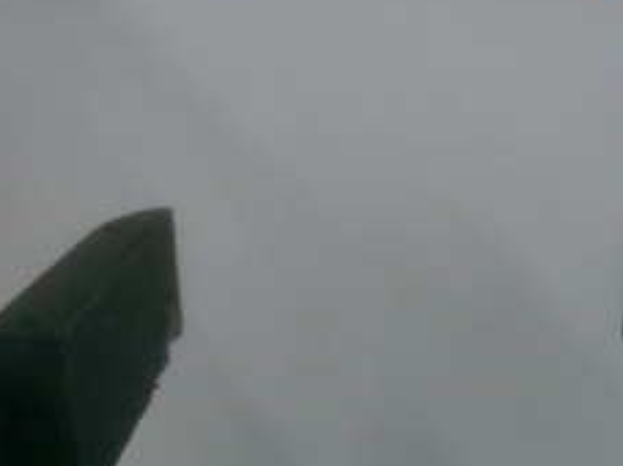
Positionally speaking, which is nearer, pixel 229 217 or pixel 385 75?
pixel 229 217

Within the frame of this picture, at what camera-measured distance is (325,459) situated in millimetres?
181

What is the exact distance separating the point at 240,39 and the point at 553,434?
8.17 inches

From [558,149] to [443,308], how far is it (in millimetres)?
107

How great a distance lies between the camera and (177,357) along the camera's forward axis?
7.55 inches

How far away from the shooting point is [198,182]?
0.228 metres

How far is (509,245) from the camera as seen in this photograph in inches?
9.18

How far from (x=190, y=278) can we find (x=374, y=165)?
89 millimetres

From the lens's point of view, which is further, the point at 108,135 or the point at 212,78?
the point at 212,78

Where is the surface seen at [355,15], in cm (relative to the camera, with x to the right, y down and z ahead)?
(2.2, -11.1, 29.7)

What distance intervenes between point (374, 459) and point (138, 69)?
180 mm

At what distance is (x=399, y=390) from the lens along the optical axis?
0.196 m

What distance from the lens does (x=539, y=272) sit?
0.228 m

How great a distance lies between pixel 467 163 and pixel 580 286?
0.069m

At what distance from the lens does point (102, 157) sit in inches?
8.97

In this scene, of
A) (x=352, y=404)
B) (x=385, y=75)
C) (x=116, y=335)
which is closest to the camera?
(x=116, y=335)

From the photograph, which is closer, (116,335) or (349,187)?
(116,335)

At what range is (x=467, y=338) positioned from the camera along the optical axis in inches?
8.23

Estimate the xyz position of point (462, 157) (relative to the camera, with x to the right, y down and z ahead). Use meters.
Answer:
(0.066, -0.033, 0.255)

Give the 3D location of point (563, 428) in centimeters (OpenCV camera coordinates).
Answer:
(8.4, 6.5, 19.5)

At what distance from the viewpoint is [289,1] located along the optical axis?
294 mm

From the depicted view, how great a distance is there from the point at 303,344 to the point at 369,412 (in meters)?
0.030

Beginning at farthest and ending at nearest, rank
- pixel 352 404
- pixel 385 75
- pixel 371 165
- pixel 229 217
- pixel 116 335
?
1. pixel 385 75
2. pixel 371 165
3. pixel 229 217
4. pixel 352 404
5. pixel 116 335
